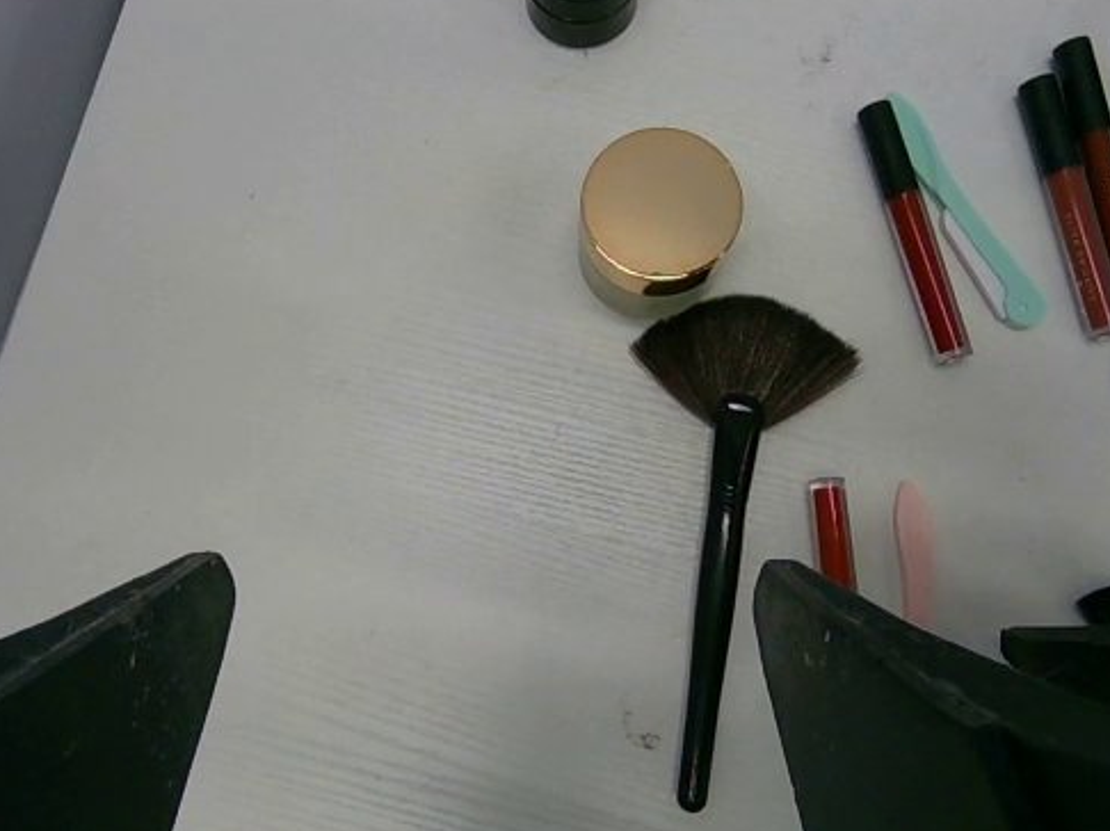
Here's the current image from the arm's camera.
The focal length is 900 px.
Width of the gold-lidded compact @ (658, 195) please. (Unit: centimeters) 5.3
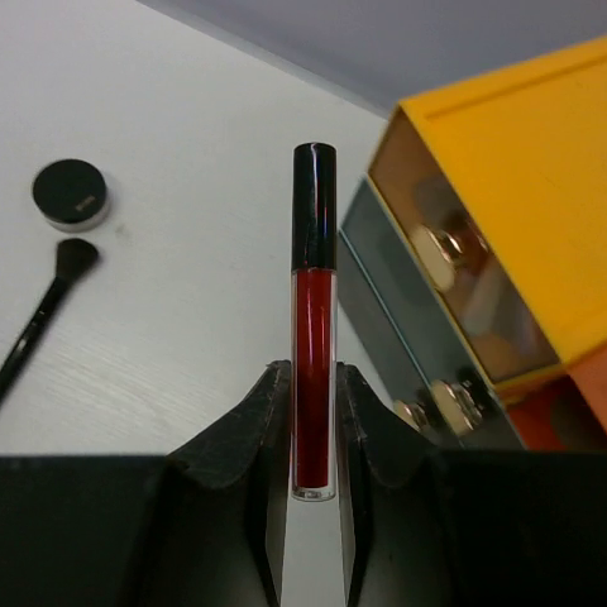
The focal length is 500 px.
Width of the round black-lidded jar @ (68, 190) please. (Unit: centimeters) 5.9
